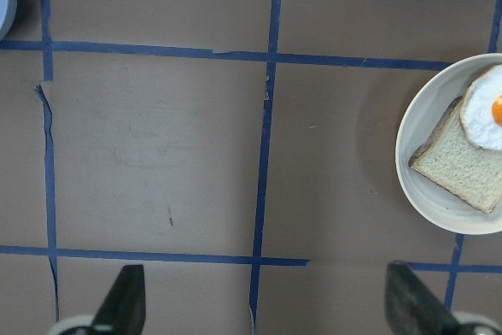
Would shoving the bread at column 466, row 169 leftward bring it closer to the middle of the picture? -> yes
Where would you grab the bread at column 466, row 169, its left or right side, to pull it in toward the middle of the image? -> left
